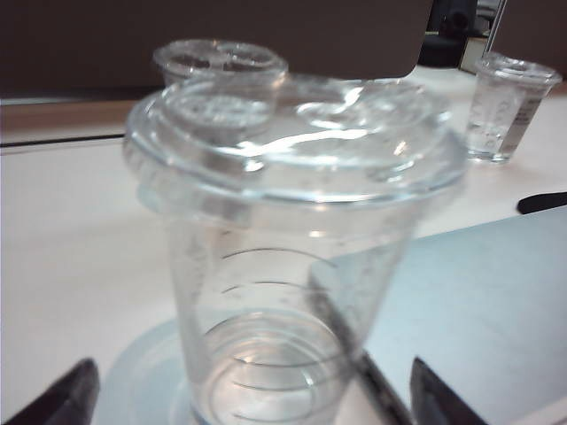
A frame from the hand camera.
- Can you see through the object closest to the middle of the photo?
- Yes, it is clear and see-through.
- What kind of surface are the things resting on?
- They are resting on a smooth, white surface.
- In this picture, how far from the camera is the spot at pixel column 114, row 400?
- 19.5 cm or so.
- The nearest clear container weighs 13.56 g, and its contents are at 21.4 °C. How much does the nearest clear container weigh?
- 13.56 g
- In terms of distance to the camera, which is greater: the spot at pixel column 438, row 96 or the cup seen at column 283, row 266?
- The spot at pixel column 438, row 96 is deeper.
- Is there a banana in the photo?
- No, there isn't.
